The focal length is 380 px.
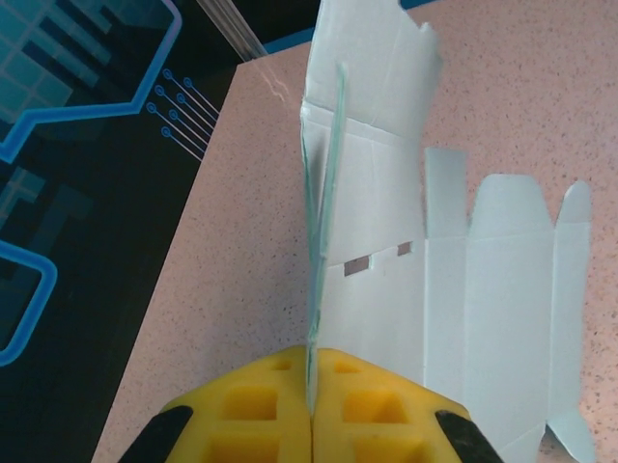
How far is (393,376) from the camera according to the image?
2.93 inches

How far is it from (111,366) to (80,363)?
45 mm

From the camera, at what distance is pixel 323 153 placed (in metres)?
0.10

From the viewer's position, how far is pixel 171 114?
0.64 meters

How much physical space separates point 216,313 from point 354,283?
426 mm

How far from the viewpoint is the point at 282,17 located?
726mm

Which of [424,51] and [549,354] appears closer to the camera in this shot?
[424,51]

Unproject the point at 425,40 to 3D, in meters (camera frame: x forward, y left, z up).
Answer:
(0.134, -0.042, 0.069)

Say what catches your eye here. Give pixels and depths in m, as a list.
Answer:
- blank [502, 280]: 0.220 m

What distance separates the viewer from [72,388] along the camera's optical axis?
486mm

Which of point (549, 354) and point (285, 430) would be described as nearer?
point (285, 430)

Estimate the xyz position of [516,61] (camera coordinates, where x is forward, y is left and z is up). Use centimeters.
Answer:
(45.9, -25.6, 21.0)

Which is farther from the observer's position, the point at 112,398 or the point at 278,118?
the point at 278,118

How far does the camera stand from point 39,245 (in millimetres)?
460

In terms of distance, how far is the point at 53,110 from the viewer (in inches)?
18.88

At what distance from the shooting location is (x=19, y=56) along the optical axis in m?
0.45

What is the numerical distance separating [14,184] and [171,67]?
1.049 ft

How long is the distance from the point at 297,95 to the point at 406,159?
0.53 m
